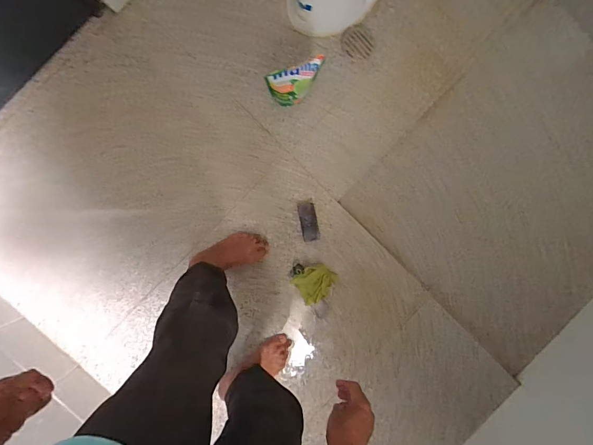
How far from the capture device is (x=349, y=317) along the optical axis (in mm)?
1016

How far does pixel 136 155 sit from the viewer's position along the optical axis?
38.47 inches

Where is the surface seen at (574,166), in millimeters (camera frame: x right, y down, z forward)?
(848, -170, 1025)

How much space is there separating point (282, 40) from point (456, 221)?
723 mm

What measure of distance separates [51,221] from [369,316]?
952mm

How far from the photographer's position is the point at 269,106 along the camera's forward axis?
0.984 m

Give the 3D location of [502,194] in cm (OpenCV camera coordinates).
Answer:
(61.4, -8.2, 101.1)

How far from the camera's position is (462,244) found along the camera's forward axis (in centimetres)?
101.4

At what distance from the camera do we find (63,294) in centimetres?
101.5

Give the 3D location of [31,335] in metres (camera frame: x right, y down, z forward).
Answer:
(-0.697, 0.298, 0.941)

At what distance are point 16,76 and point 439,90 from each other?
3.807 feet

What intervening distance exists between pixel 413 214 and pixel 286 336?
0.528 m

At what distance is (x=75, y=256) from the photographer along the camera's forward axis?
1.016m

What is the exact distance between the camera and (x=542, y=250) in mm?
1031

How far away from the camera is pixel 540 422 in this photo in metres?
0.853

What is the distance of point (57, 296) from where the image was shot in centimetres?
101.9

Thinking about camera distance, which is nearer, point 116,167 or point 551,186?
point 116,167

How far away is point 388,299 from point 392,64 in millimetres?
671

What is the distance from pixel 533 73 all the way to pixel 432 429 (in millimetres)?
1139
